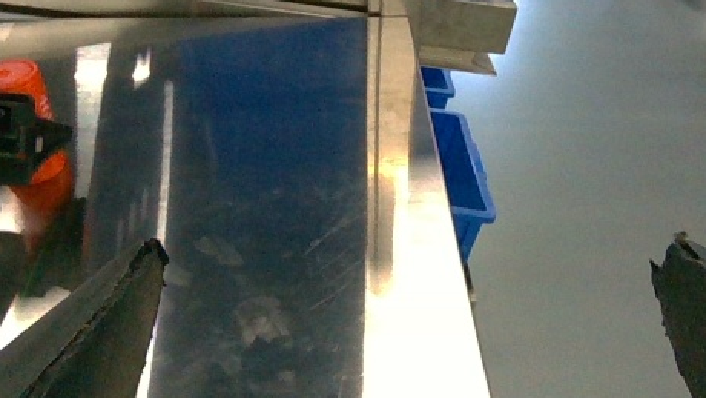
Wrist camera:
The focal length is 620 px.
How far must the jaws travel forward to reach the level of the capacitor seen at (11, 83)? I need it in centimeters. Round it. Spell it out.
Twenty-nine centimetres
Left of the end effector or right of it, where's the capacitor seen at (11, 83)?
Left
